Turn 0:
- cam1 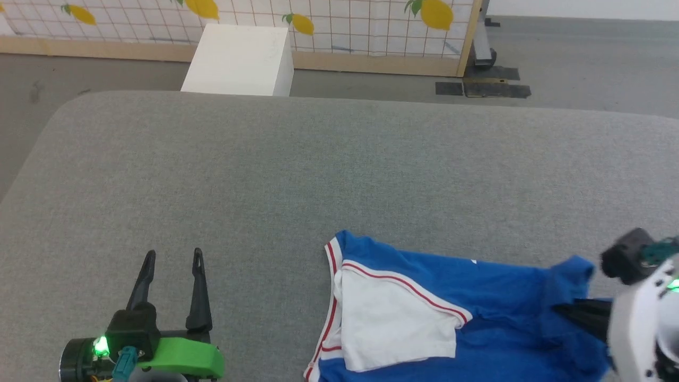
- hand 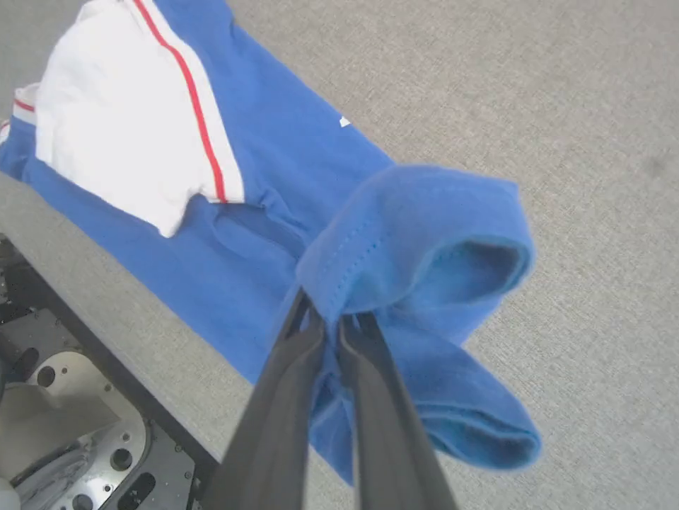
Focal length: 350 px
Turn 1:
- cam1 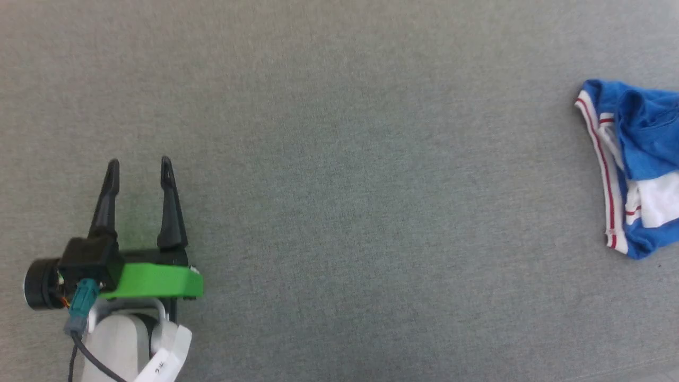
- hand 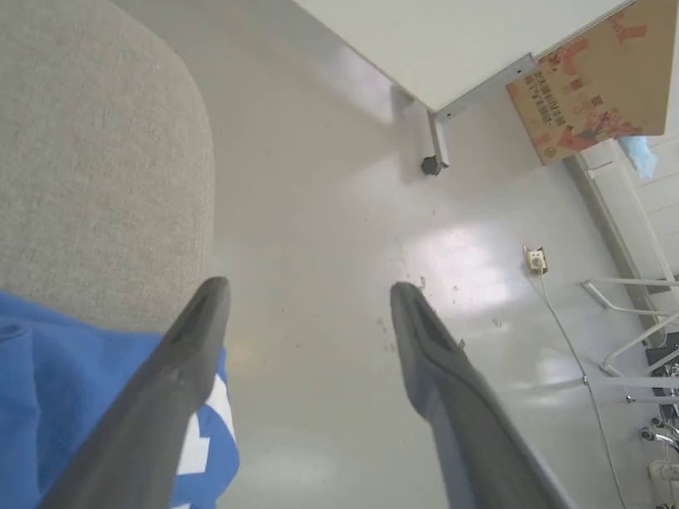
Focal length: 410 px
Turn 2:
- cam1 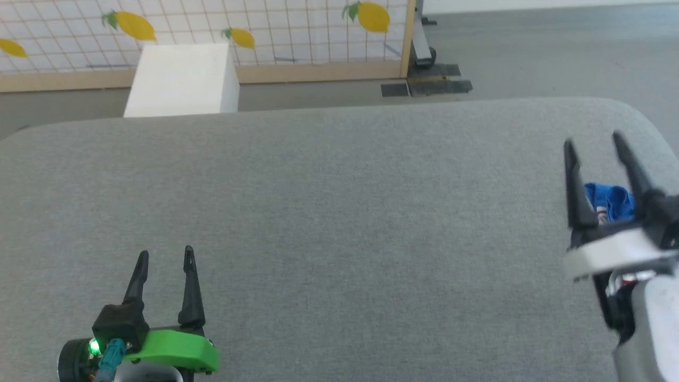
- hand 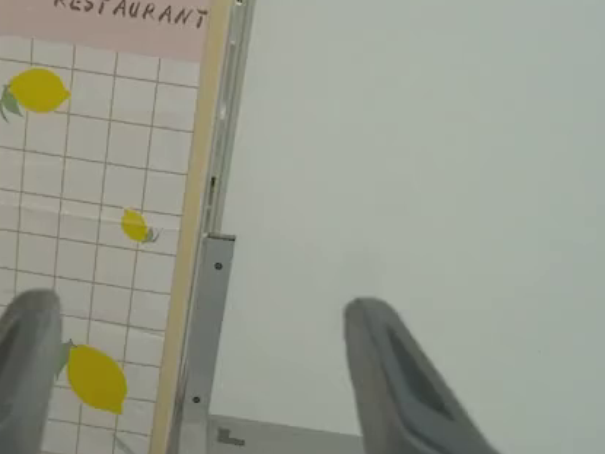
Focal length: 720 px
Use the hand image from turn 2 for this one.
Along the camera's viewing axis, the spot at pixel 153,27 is 0.822 m out.
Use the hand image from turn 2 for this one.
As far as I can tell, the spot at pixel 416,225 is 1.106 m from the camera.
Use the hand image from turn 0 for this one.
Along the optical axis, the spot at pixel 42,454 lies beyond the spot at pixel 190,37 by 0.086 m.
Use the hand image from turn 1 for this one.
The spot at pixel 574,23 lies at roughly 1.056 m from the camera.
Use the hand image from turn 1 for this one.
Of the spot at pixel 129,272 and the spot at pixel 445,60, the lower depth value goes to the spot at pixel 129,272.
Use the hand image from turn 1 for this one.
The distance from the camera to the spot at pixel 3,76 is 0.200 m.
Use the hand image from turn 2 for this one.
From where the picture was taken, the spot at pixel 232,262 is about 1.089 m away.
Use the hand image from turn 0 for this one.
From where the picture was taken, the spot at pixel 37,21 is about 0.243 m away.
